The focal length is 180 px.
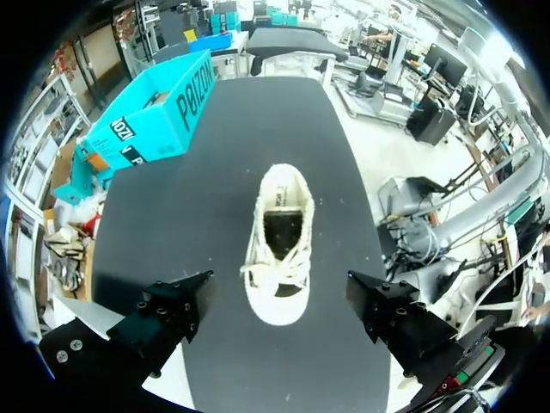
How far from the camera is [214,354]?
0.221 metres

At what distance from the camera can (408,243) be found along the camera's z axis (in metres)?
0.877

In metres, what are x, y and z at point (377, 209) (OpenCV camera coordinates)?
(0.620, -0.012, 1.037)

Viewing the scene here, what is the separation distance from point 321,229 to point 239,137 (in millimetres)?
288

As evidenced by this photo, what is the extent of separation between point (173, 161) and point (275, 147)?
0.249 m

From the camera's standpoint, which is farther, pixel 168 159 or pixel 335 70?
pixel 335 70

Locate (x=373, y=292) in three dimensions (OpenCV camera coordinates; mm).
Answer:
(46, 40, 75)

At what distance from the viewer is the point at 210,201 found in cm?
33.5

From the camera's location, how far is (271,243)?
24.2 cm

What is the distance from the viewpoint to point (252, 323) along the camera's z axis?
9.95 inches

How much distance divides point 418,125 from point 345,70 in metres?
1.649

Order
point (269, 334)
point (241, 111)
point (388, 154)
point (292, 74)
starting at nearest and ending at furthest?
point (269, 334)
point (241, 111)
point (388, 154)
point (292, 74)

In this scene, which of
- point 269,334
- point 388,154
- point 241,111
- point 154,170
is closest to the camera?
point 269,334

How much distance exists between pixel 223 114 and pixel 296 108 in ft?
0.704

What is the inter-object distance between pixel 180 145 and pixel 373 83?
7.570ft

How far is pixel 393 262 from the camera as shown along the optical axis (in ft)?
2.976

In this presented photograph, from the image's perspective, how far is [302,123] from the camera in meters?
0.450

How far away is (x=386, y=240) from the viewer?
3.117ft

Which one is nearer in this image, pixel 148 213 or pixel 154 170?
pixel 148 213

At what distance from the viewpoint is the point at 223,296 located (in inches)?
10.52

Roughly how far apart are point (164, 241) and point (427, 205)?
4.334ft

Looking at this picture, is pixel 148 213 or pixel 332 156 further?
pixel 332 156

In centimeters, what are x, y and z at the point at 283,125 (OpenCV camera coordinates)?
(0.9, -22.6, 44.0)
